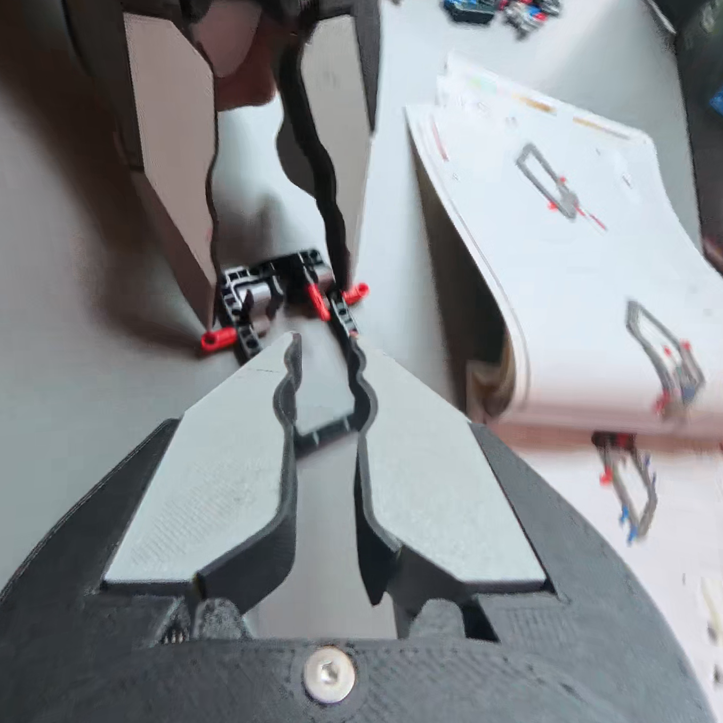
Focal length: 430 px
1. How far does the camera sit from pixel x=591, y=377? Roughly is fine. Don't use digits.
Eight inches
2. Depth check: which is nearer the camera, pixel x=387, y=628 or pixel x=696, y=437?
Pixel x=387, y=628
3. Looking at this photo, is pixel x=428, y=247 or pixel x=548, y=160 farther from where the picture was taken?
Pixel x=548, y=160
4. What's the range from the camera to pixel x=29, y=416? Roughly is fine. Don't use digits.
Six inches
